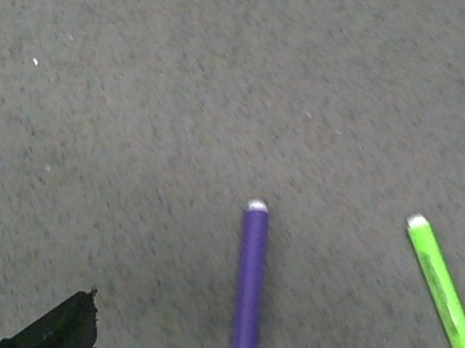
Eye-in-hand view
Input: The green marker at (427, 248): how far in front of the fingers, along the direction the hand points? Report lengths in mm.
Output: Roughly 226 mm.
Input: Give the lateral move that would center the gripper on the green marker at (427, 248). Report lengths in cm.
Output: 9.0 cm right.
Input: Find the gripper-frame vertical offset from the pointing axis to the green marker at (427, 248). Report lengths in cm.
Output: 14.5 cm down.
